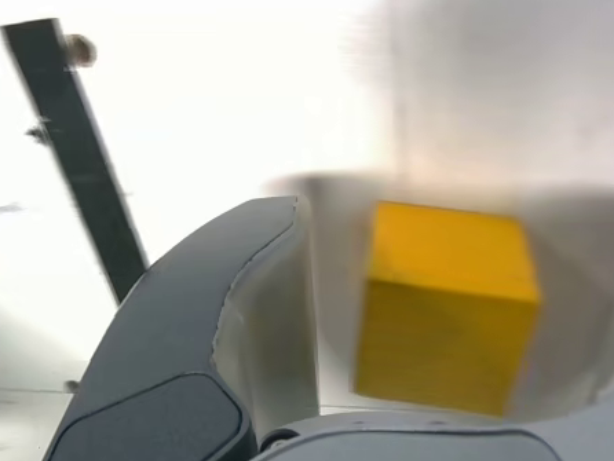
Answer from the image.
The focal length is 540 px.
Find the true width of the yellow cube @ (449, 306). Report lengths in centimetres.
approx. 4.0 cm

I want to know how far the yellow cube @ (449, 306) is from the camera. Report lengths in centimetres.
approx. 12.6 cm

